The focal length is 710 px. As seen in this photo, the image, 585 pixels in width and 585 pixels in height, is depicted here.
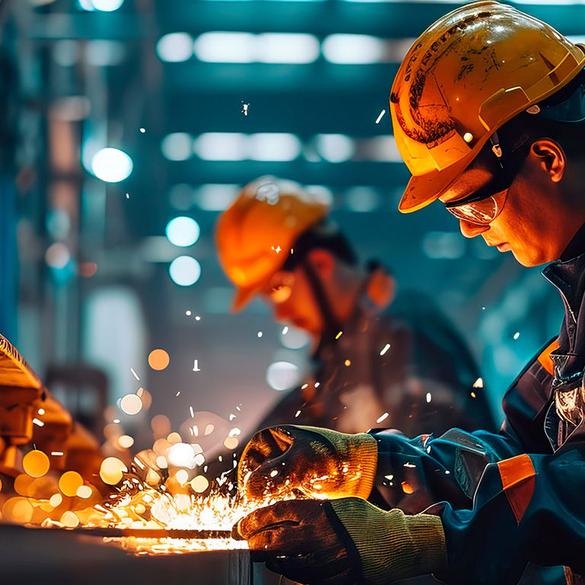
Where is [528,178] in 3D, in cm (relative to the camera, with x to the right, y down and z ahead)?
(50, -24, 151)

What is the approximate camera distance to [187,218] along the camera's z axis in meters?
9.61

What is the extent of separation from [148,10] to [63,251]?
276 cm

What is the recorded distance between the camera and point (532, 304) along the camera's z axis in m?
9.10

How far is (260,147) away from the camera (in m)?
8.16

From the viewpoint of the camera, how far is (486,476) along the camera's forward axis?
4.14ft

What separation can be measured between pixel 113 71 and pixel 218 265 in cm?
295

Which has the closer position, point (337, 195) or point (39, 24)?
point (39, 24)

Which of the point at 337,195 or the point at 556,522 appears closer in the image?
the point at 556,522

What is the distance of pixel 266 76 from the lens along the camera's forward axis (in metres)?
7.68

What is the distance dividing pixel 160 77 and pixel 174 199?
80.4 inches

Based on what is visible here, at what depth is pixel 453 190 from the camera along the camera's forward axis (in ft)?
5.30

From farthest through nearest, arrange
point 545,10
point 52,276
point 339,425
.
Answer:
point 52,276, point 545,10, point 339,425

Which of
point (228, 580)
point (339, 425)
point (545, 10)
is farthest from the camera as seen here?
point (545, 10)

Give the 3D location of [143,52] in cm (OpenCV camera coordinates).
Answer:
(-157, -254, 747)

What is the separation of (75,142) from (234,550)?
7.27 metres

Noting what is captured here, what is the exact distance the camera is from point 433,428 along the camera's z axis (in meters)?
3.52

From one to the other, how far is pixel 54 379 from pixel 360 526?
22.4 ft

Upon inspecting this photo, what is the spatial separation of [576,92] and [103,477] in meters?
3.45

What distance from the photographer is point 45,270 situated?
7.75 metres

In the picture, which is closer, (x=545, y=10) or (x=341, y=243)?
(x=341, y=243)

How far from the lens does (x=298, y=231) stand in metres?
4.57

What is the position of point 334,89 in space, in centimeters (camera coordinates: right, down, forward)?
(45, -221, 771)
